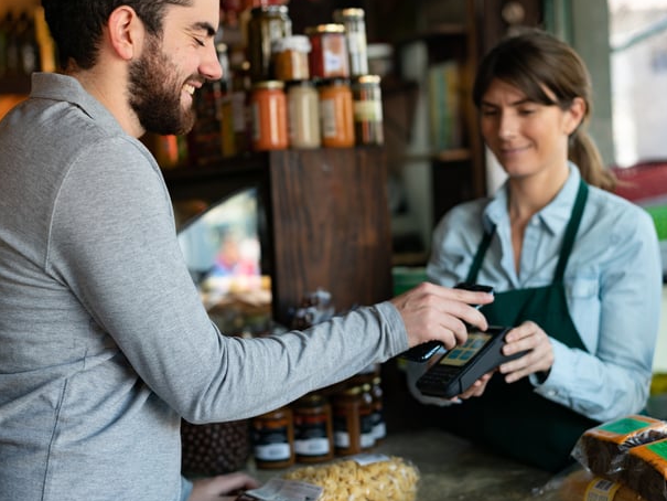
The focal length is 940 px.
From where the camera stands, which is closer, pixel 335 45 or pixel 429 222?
pixel 335 45

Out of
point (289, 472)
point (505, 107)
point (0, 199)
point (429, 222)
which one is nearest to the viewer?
point (0, 199)

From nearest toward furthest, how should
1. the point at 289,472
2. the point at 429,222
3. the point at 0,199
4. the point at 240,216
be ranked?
the point at 0,199
the point at 289,472
the point at 240,216
the point at 429,222

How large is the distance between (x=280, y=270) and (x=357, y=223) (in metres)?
0.24

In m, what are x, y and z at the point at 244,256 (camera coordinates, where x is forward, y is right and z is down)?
(3.26, -0.31, 0.02)

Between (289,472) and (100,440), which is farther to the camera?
(289,472)

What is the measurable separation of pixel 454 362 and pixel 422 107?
3250 millimetres

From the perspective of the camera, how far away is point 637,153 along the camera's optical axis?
3636 millimetres

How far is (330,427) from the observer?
207cm

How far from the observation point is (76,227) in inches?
48.3

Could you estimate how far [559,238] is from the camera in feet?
6.67

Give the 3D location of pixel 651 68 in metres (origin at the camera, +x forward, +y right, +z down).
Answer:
(3.55, 1.18, -0.68)

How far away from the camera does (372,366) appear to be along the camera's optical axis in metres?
2.10

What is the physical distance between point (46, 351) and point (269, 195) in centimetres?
98

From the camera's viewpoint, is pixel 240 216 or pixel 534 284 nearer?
pixel 534 284

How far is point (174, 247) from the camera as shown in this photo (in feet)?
4.23

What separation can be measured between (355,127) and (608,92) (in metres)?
1.73

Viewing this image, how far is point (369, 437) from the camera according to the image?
2.09 m

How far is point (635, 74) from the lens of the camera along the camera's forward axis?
3589 millimetres

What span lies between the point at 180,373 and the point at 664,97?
9.09ft

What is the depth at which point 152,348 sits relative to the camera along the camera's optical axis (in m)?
1.26

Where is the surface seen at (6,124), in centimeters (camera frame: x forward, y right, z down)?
(135, -47, -18)

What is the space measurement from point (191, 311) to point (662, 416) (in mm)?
1605
